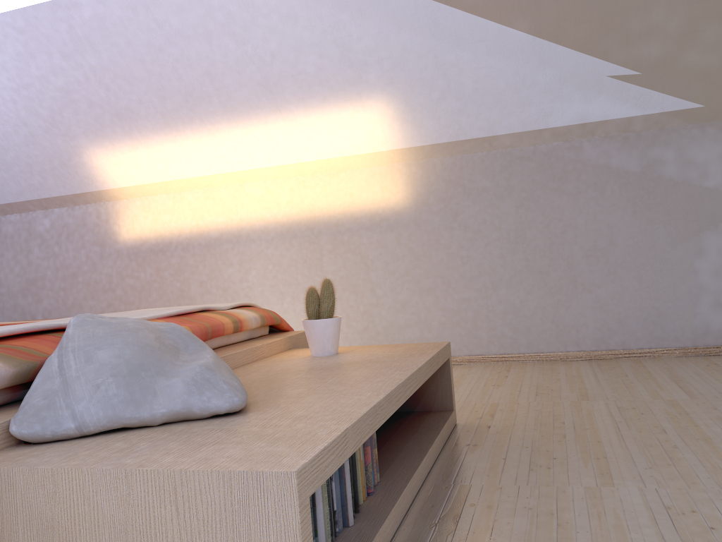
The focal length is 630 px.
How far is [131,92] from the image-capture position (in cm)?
374

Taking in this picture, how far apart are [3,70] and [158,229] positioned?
131 cm

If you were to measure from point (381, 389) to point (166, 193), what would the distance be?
321cm

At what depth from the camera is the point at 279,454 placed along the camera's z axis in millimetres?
1000

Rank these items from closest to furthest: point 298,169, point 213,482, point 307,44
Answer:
point 213,482 < point 307,44 < point 298,169

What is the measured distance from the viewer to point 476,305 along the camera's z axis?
3.69 metres

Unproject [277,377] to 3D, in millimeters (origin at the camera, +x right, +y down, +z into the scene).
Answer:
(-240, 307, 1796)

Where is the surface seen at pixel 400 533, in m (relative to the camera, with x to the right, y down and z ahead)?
(0.09, 0.58, 1.39)

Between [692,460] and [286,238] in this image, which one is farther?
[286,238]

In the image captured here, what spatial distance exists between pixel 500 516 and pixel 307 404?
1.71 feet

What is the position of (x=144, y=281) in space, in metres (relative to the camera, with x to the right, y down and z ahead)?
(-1.50, 0.08, 4.34)

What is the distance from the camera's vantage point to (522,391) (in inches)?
111

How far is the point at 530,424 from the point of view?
2.23m

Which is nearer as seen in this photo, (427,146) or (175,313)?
(175,313)

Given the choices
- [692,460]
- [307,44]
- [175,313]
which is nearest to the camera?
[692,460]

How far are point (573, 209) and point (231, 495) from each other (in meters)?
3.02

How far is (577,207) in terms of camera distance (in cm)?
352

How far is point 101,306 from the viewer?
175 inches

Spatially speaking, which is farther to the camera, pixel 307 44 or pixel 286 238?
pixel 286 238

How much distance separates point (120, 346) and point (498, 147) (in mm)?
2746

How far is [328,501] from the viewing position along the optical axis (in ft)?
4.07

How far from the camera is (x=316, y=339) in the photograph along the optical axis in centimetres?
220

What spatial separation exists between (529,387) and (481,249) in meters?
1.03
